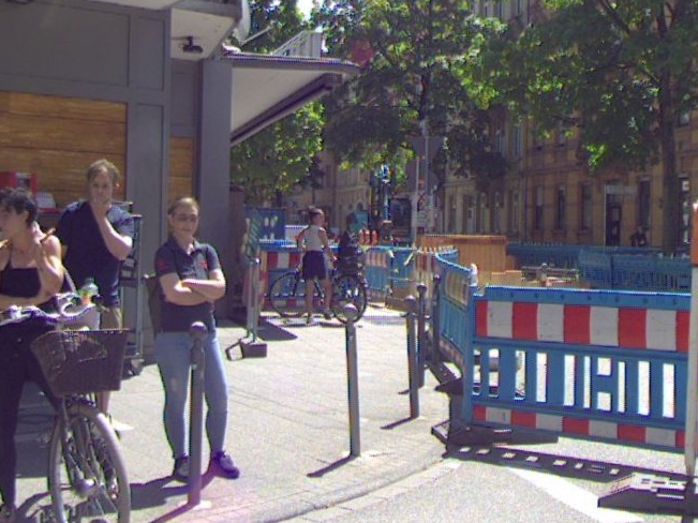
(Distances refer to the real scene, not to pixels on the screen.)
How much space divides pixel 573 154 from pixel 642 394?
136 ft

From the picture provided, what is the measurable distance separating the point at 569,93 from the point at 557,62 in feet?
3.93

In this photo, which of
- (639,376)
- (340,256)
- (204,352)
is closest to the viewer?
(204,352)

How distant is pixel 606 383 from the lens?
10014 mm

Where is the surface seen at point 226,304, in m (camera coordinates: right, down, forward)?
(-0.73, 0.25, 6.26)

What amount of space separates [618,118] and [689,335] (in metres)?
25.5

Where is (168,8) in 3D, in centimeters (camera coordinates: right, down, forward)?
(-179, -242, 1033)

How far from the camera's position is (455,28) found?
2236 inches

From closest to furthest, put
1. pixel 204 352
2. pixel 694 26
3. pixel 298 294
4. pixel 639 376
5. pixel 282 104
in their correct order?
pixel 204 352 < pixel 639 376 < pixel 298 294 < pixel 282 104 < pixel 694 26

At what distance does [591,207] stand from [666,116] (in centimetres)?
1434

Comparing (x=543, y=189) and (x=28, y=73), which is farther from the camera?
(x=543, y=189)

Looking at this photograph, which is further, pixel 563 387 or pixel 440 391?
pixel 563 387

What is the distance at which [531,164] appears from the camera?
53.8 metres

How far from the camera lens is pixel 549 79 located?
32.8 meters

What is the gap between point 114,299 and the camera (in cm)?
566

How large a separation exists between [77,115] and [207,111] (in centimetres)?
438

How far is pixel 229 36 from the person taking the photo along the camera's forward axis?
42.0 feet

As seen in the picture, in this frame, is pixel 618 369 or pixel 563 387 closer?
pixel 563 387

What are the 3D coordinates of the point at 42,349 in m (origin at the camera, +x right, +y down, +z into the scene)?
(-1.57, 0.43, 5.37)

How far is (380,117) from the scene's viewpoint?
53.4m

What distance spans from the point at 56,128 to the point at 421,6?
48.2 m

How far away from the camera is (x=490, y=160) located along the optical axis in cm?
5171

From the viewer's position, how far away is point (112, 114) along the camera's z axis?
1002cm
